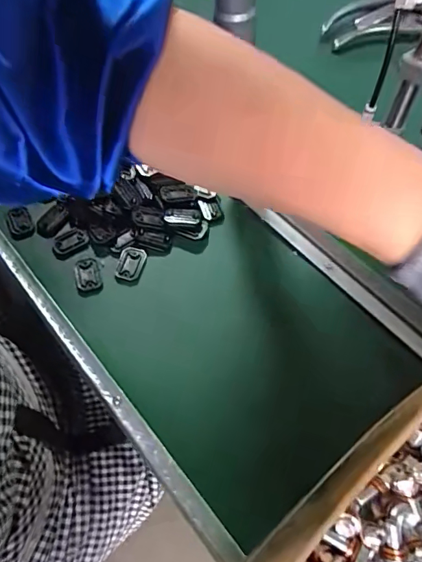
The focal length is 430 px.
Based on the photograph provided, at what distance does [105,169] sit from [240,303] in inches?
11.21

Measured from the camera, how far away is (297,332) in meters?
0.479

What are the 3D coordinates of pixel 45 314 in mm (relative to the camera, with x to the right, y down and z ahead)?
(-177, 35, 446)

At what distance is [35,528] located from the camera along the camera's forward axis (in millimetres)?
379

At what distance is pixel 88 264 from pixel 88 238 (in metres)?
0.037

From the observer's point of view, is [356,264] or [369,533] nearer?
[369,533]

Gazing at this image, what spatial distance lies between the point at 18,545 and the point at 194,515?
167 millimetres

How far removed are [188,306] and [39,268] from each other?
0.174 metres

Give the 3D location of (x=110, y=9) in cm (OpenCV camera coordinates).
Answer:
(-4.6, -12.2, 20.6)

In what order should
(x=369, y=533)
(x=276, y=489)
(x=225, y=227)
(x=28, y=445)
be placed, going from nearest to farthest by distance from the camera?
(x=369, y=533), (x=28, y=445), (x=276, y=489), (x=225, y=227)

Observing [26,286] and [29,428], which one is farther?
[26,286]

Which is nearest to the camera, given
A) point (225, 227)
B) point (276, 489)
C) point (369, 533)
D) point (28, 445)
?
point (369, 533)

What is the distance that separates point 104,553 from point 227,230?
0.407 m

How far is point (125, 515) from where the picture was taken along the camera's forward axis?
49.2 cm

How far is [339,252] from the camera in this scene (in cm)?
49.0

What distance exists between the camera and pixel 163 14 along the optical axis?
7.86 inches

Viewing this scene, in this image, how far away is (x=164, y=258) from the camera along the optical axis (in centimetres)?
49.4

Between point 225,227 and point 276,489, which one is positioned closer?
point 276,489

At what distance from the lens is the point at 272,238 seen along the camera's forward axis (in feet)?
1.661

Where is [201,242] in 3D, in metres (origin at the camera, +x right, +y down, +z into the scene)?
(-0.012, -0.042, 0.497)

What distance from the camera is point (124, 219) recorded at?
50.0cm

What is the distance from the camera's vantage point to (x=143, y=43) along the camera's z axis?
7.92 inches

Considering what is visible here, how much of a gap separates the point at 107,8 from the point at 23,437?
35.7cm
